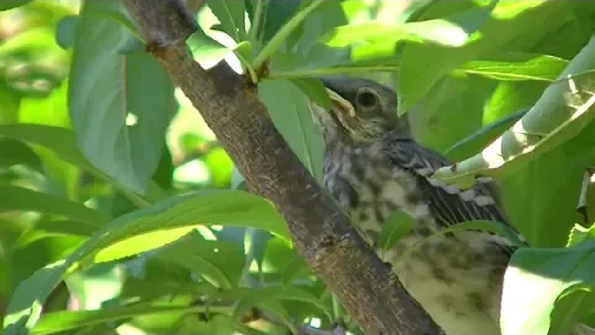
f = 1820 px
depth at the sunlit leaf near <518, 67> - 29 inches
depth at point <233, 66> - 29 inches
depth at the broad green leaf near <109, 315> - 31 inches
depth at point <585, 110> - 26 inches
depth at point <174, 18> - 29 inches
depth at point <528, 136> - 26 inches
